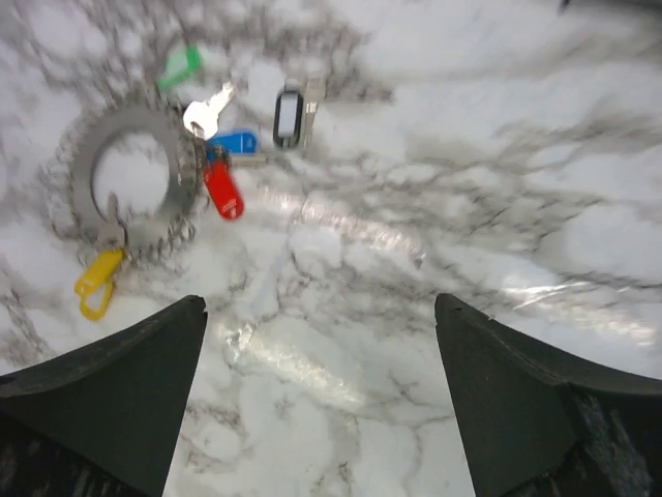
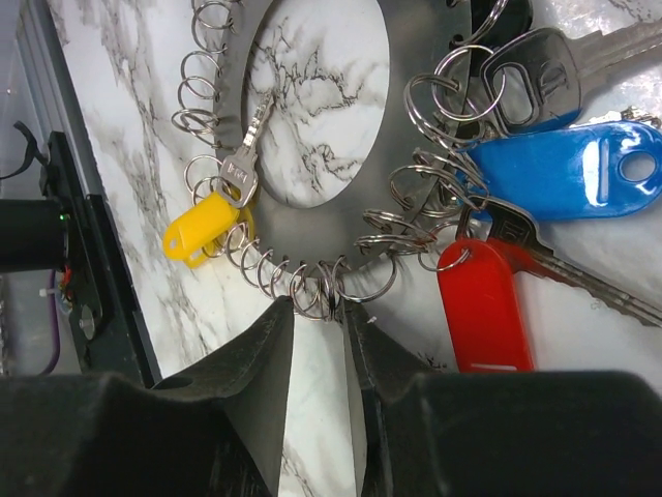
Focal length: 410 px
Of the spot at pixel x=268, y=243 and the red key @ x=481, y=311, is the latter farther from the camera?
No
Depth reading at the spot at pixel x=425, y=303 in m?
Roughly 0.133 meters
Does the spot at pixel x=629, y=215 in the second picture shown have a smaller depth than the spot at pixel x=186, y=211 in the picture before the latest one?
Yes
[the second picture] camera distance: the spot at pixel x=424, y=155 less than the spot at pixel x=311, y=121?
Yes
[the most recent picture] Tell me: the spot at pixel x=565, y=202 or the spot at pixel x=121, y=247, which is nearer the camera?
The spot at pixel x=565, y=202
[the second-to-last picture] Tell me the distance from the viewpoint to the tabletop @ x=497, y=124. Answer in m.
Roughly 0.271 meters
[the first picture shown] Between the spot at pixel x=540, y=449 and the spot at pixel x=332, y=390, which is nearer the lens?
The spot at pixel x=540, y=449
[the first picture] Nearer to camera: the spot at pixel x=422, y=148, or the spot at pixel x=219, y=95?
The spot at pixel x=422, y=148
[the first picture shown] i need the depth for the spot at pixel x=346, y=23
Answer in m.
Roughly 0.310 meters
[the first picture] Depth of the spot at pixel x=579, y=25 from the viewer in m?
Roughly 0.263 meters
